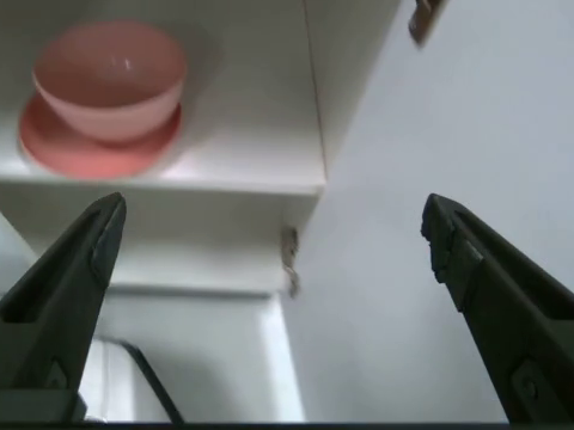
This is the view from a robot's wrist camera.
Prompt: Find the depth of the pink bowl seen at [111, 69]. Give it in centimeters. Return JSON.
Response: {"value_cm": 43.0}

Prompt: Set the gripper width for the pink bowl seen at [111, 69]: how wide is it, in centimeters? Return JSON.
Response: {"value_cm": 14.5}

